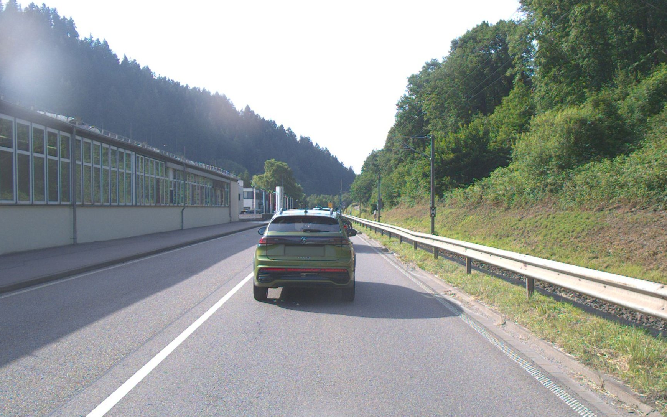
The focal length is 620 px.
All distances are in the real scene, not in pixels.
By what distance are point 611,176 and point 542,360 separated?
27.2 meters

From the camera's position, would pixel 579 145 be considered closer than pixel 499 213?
Yes

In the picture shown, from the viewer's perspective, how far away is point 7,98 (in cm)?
1832

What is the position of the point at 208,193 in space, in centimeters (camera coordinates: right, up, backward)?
(-983, 109, -4881)

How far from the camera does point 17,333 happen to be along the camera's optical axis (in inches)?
301

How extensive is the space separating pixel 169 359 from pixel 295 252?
11.5 ft

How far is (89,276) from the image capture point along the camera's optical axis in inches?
554

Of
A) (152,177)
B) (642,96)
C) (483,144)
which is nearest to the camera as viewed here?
(152,177)

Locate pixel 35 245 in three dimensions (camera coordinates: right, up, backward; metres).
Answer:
(-9.27, -1.11, -19.36)

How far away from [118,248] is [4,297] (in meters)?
11.2

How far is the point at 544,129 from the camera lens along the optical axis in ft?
139

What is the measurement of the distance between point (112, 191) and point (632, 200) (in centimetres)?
2335

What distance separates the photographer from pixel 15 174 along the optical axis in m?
18.0

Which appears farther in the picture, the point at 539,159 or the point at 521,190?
the point at 521,190

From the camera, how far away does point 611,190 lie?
102 ft

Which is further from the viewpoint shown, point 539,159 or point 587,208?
point 539,159

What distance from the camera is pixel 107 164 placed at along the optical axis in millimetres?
25881

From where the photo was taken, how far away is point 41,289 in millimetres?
11793

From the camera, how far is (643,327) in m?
6.84

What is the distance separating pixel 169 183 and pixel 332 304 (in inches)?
1092

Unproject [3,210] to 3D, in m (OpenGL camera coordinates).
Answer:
(-9.25, -0.04, -17.44)

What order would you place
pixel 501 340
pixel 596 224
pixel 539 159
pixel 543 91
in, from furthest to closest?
pixel 543 91 → pixel 539 159 → pixel 596 224 → pixel 501 340

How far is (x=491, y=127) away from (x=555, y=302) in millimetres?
70035
